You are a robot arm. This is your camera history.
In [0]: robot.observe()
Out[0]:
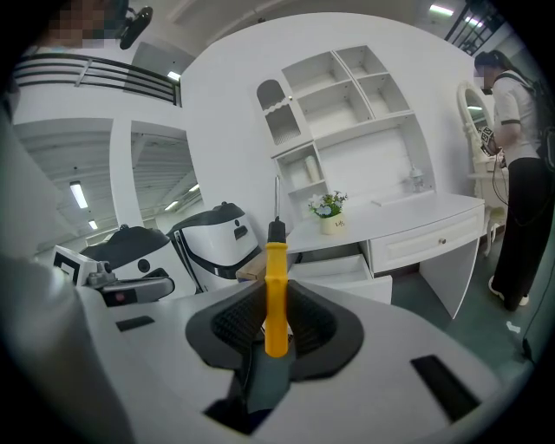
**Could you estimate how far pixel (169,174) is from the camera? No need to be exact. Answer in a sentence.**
The camera sees pixel (169,174) at a depth of 2768 millimeters.

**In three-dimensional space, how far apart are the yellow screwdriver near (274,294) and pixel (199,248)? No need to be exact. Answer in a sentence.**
As the crow flies, the yellow screwdriver near (274,294) to pixel (199,248) is 842 millimeters.

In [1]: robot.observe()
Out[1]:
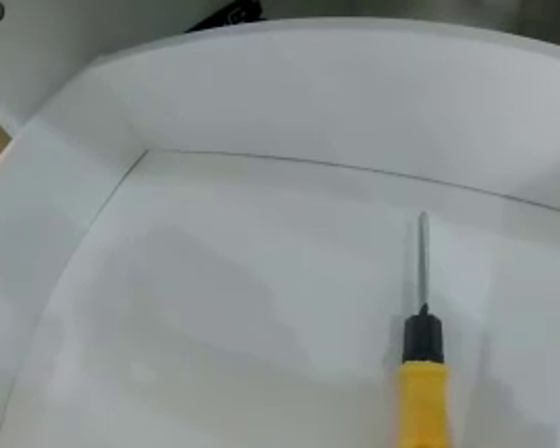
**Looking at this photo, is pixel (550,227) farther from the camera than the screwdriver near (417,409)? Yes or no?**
yes

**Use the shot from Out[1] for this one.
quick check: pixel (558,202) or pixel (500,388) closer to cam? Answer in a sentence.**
Looking at pixel (558,202) and pixel (500,388), the camera sits closer to pixel (500,388).

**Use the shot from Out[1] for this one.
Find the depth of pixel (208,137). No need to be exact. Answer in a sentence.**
The camera sees pixel (208,137) at a depth of 225 millimeters.

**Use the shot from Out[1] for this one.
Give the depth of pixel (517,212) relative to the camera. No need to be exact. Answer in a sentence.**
The distance from the camera to pixel (517,212) is 135 millimeters.

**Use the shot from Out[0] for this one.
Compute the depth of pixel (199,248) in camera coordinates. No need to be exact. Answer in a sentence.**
The estimated depth of pixel (199,248) from the camera is 764 millimeters.

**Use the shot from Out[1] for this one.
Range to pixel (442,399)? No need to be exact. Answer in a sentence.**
The depth of pixel (442,399) is 87 millimeters.

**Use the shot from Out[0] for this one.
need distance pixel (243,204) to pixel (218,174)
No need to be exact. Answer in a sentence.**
Pixel (243,204) and pixel (218,174) are 454 millimeters apart.

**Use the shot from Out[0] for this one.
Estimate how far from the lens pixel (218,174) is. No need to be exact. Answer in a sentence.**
Relative to the camera, pixel (218,174) sits at a depth of 1337 millimeters.

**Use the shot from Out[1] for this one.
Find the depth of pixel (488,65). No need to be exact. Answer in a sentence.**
Seen from the camera, pixel (488,65) lies at a depth of 105 millimeters.

